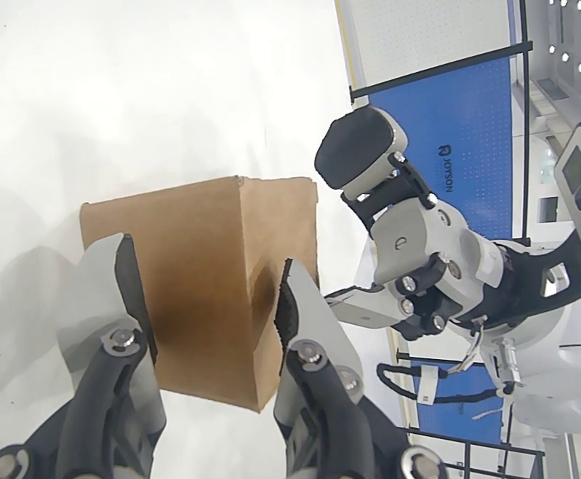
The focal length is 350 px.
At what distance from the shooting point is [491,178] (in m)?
2.94

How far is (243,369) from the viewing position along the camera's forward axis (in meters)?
0.12

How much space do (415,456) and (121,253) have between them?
0.309ft

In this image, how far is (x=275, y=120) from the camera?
342 mm

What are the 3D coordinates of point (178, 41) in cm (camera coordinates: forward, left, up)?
(21.3, 6.8, 12.3)

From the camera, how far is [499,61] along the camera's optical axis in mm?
2563

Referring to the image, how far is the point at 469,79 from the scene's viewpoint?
2.67 metres

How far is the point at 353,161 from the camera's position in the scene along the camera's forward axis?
0.25 metres

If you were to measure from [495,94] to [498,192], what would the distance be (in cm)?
73.0

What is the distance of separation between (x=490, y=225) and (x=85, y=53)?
11.211 feet

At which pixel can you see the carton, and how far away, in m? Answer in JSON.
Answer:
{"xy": [203, 259], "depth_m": 0.116}

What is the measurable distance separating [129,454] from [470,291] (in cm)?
20.4

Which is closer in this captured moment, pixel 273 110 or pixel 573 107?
pixel 273 110

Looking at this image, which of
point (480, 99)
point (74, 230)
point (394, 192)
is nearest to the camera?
point (74, 230)

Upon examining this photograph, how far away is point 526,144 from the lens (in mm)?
2814

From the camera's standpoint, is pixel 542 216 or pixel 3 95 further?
pixel 542 216

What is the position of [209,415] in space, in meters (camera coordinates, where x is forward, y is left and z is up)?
(0.222, 0.054, -0.120)

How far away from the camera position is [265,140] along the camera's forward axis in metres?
0.32
